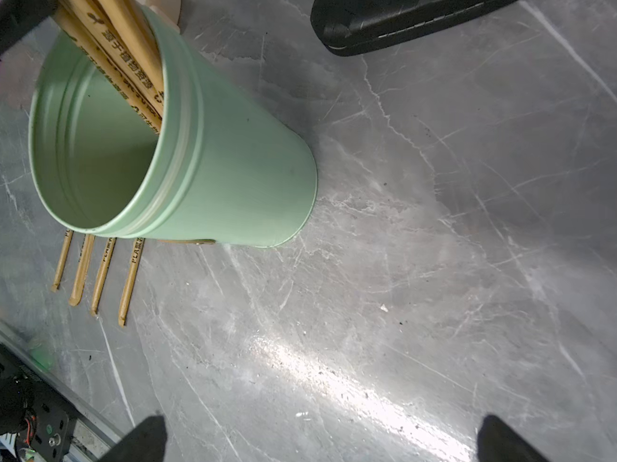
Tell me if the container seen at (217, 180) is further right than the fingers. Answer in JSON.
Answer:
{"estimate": false}
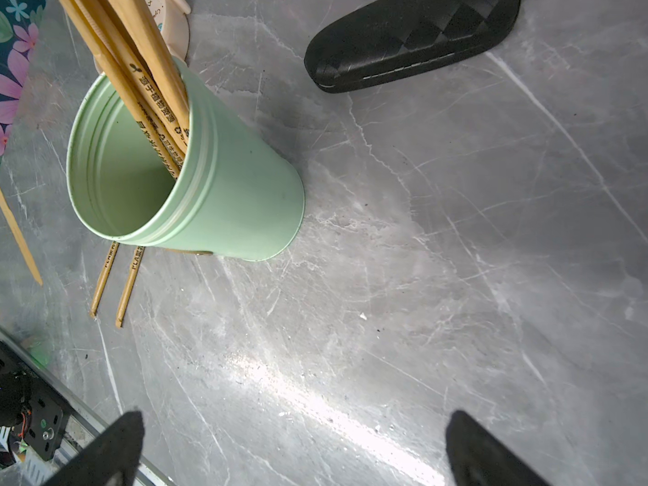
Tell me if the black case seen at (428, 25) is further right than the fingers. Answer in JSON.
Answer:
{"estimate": true}
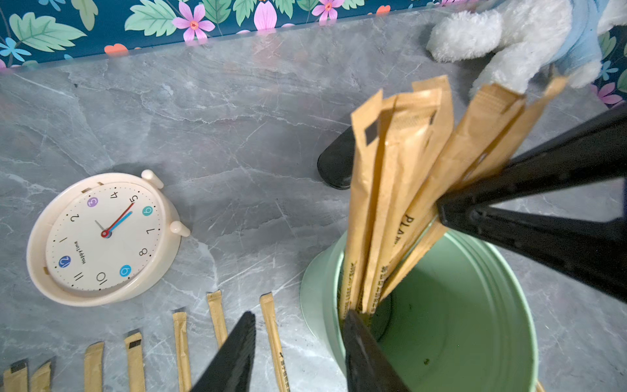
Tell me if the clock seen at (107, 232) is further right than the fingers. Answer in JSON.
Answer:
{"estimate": false}
